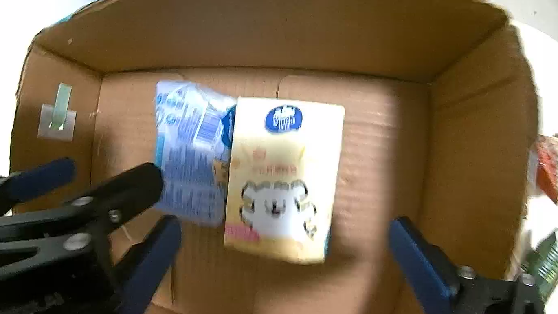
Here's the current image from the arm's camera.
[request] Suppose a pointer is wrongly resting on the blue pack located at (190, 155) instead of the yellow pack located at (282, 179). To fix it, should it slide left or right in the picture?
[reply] right
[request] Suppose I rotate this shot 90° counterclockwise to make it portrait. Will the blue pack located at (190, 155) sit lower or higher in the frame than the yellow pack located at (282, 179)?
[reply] lower
